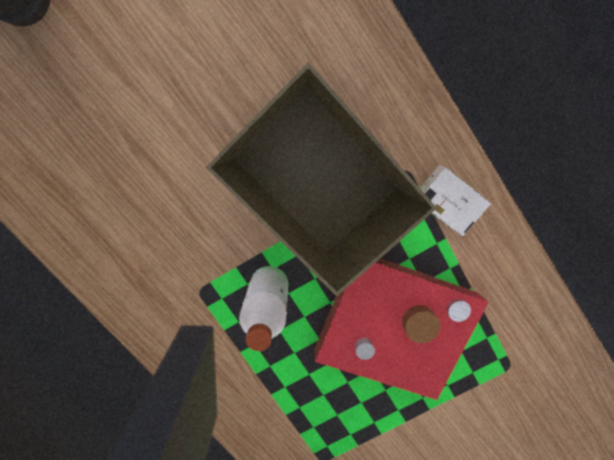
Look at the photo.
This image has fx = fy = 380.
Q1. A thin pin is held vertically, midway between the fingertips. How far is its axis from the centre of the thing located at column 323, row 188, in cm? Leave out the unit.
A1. 0.8

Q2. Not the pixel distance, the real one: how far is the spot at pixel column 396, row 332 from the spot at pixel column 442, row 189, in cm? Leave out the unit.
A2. 23.3

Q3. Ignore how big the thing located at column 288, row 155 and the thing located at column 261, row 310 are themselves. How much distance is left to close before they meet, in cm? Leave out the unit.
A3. 7.1

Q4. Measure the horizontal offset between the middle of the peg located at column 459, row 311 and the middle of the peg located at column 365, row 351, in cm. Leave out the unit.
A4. 15.8

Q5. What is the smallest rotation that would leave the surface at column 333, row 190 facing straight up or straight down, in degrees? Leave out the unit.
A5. 0

